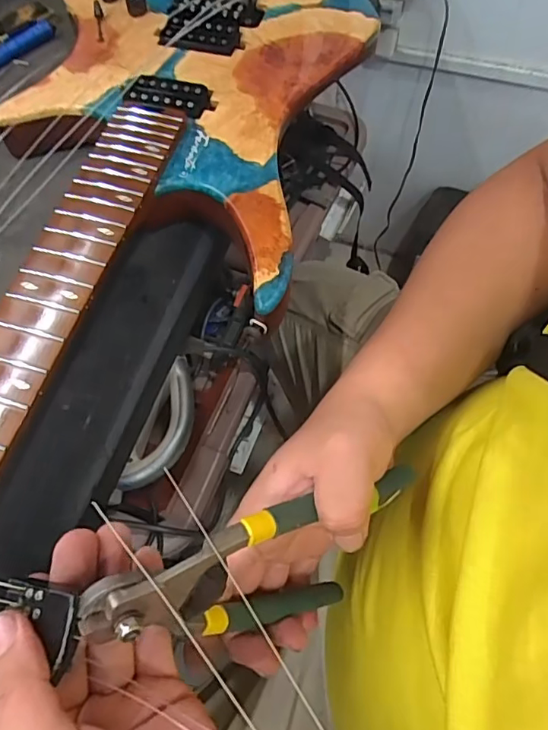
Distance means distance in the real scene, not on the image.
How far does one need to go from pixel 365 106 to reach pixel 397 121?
0.250 feet

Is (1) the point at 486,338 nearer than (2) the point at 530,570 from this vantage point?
No

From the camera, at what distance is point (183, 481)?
0.694 meters

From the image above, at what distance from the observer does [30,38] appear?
1.691 feet

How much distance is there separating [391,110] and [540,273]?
30.16 inches

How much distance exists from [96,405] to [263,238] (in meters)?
0.156

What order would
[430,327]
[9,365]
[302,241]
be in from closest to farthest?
[9,365] → [430,327] → [302,241]

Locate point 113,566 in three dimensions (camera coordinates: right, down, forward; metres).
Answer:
(-0.075, 0.093, 0.250)

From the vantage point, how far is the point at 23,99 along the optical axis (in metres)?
0.418

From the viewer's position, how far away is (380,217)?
124.5 centimetres

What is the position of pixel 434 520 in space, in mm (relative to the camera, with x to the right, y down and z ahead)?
(95, 91, 320)

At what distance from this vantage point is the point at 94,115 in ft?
1.373

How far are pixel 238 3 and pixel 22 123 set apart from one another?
22.1 centimetres

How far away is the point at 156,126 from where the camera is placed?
0.395 metres

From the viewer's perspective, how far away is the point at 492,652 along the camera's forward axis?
9.39 inches

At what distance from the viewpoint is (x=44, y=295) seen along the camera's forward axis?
1.064 ft

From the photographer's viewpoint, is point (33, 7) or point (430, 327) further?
point (33, 7)

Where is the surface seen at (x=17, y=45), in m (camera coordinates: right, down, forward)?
(-0.257, -0.322, 0.509)

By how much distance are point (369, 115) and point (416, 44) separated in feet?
0.578

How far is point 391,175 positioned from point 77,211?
36.12 inches

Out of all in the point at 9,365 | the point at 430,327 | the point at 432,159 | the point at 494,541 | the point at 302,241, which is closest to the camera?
the point at 494,541

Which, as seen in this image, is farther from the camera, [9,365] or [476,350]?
[476,350]

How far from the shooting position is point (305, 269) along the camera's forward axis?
65.0 centimetres
